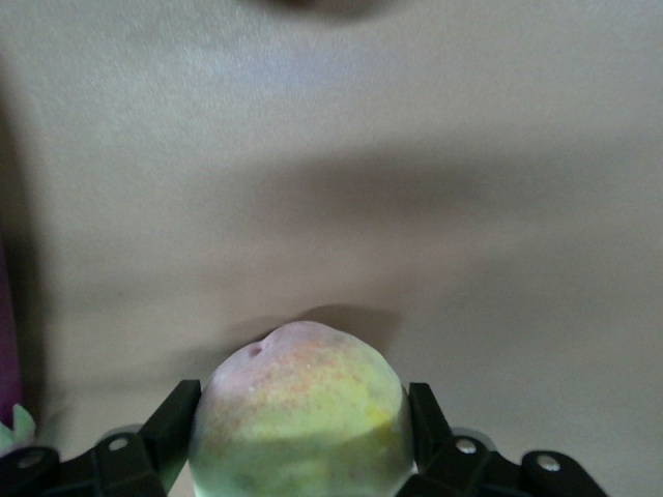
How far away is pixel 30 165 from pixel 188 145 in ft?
0.20

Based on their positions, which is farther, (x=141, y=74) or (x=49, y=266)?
(x=49, y=266)

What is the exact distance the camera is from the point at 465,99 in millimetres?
144

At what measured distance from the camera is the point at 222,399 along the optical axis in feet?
0.42

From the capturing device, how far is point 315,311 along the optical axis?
0.17m

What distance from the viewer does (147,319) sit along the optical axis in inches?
6.67

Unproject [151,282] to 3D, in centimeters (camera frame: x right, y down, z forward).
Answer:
(-7.5, 1.3, 16.4)

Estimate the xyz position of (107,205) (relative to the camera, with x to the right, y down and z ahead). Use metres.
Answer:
(-0.088, -0.017, 0.154)

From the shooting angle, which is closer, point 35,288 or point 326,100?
point 326,100

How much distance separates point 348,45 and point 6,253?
0.511 feet

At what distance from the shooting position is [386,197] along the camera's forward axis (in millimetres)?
155

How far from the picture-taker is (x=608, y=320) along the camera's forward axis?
0.17 m

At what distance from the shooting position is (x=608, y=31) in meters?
0.14

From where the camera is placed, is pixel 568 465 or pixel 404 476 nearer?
pixel 568 465

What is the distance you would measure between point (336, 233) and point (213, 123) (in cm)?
6.1

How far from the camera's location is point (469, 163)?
15.1 centimetres

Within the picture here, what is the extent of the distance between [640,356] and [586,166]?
0.09m

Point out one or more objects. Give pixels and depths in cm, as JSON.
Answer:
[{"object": "yellow-green fruit", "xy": [300, 415], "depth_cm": 11.9}]
